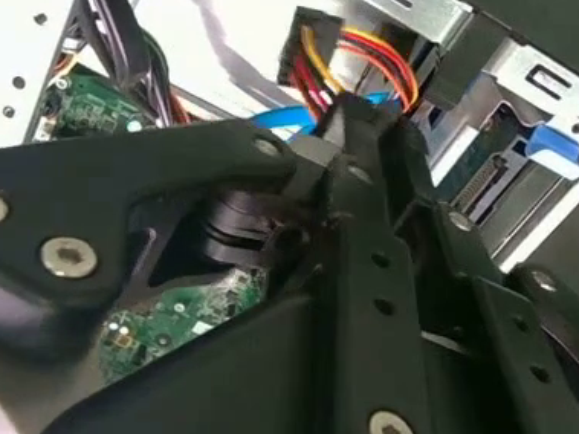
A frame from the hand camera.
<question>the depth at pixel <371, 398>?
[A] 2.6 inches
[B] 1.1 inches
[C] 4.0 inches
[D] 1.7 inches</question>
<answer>[A] 2.6 inches</answer>
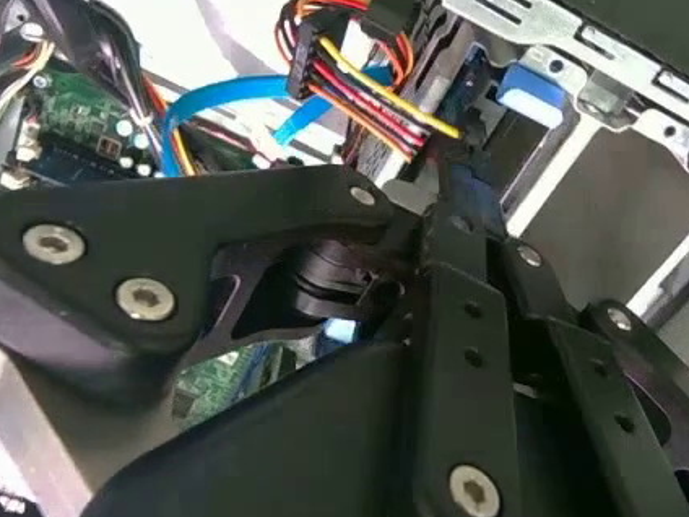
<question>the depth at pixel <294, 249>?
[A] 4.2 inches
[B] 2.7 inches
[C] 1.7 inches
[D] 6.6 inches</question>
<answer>[A] 4.2 inches</answer>
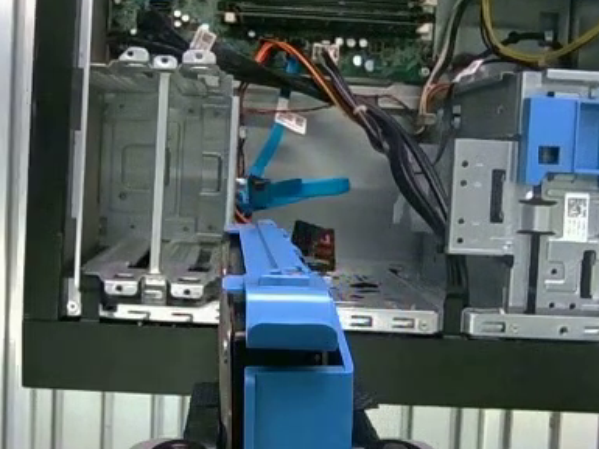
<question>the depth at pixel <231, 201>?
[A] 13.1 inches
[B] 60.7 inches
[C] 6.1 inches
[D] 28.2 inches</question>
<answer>[A] 13.1 inches</answer>
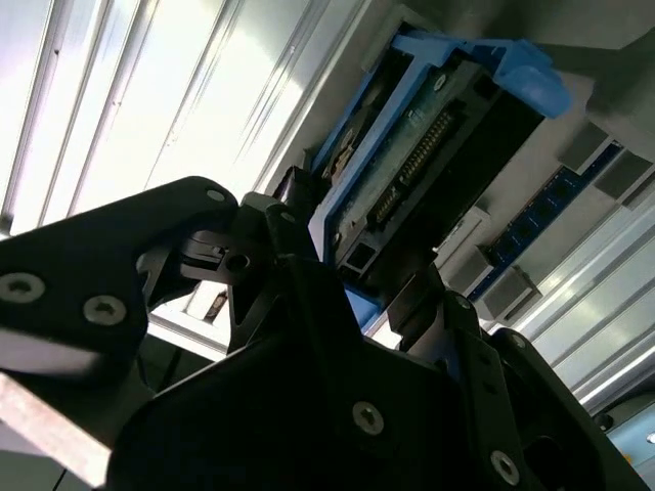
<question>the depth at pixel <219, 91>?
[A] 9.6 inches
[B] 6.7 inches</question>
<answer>[A] 9.6 inches</answer>
